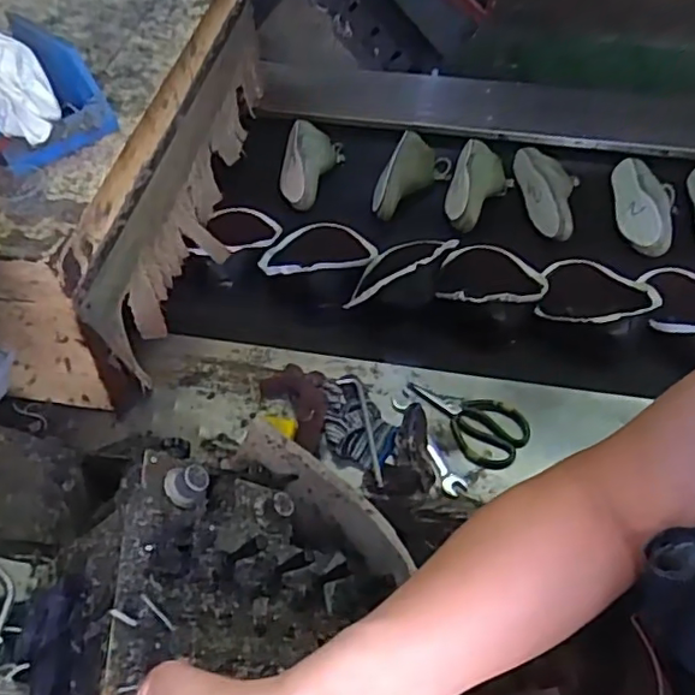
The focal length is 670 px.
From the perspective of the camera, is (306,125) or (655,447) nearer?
(655,447)

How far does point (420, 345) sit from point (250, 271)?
12.06 inches

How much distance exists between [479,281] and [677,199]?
401 mm

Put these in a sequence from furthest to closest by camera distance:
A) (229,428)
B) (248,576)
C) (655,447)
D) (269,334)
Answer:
(269,334) → (229,428) → (248,576) → (655,447)

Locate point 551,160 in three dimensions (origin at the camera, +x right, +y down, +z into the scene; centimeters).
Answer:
(38.7, -35.5, 127.5)

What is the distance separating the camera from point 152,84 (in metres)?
0.979

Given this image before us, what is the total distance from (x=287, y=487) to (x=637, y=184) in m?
0.811

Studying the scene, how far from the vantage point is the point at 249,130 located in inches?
52.63

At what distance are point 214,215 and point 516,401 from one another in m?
0.656

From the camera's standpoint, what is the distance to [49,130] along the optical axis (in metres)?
0.801

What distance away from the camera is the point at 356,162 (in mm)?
1347

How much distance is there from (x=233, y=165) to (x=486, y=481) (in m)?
0.768

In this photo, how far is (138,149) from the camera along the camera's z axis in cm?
92.0

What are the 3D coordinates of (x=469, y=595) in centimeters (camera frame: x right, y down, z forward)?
(7.1, 14.4, 38.9)

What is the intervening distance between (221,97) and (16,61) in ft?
1.567

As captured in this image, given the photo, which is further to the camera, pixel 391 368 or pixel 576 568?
pixel 391 368

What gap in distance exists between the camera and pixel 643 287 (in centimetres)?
107.8

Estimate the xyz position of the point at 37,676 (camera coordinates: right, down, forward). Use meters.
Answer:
(-0.297, 0.316, 0.644)

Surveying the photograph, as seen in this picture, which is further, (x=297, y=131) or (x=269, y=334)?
(x=297, y=131)

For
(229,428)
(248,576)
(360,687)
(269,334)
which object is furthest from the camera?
(269,334)

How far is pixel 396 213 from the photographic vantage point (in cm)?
125.0

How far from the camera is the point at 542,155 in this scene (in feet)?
4.203

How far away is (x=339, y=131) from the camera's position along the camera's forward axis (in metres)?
1.411
